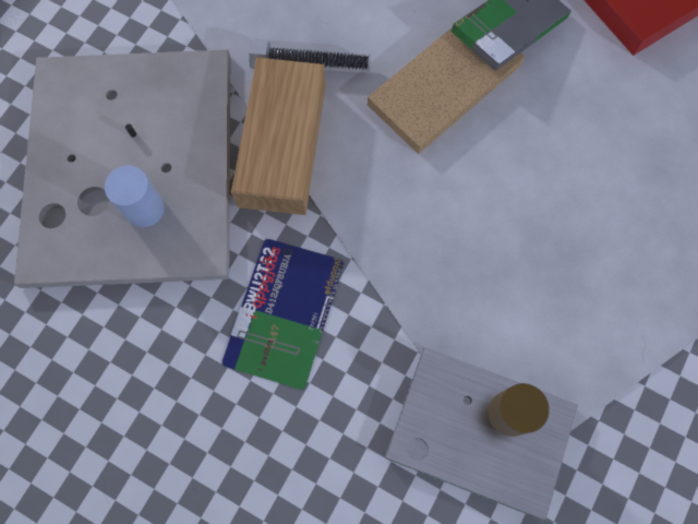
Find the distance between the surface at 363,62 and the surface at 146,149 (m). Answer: 0.156 metres
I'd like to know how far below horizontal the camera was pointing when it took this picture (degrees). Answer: 73 degrees
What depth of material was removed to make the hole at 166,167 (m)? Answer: 0.005 metres
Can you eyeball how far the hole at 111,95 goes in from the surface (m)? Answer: 0.004 metres
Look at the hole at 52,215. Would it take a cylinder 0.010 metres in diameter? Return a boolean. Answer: true
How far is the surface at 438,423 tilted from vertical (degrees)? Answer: 90 degrees
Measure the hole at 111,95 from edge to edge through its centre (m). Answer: 0.008 metres
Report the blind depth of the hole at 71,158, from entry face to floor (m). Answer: 0.008 metres
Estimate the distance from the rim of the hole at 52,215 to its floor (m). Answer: 0.008 metres
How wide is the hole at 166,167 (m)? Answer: 0.007 metres
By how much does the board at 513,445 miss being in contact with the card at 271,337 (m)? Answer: 0.059 metres
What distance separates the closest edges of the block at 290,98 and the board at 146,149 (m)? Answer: 0.005 metres
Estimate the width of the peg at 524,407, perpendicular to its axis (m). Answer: 0.026 metres
